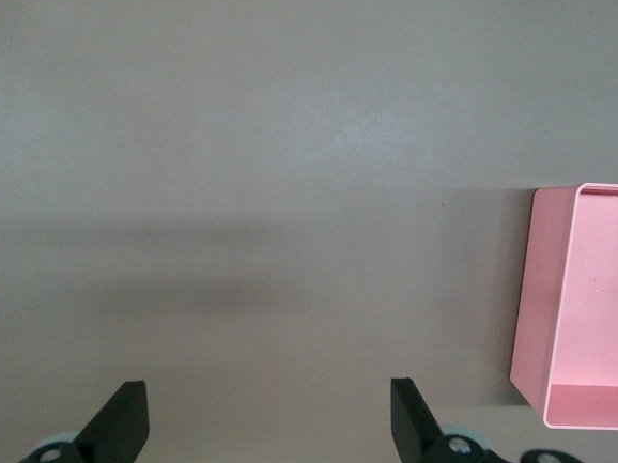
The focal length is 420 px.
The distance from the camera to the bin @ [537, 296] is 577 mm.
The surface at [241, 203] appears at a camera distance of 578 mm.
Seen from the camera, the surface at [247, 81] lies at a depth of 556 mm.
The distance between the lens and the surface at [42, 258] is 571 mm.
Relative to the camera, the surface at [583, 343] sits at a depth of 630 mm.
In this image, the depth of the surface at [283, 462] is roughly 636 mm.
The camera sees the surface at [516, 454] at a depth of 656 mm.
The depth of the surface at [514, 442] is 652 mm.
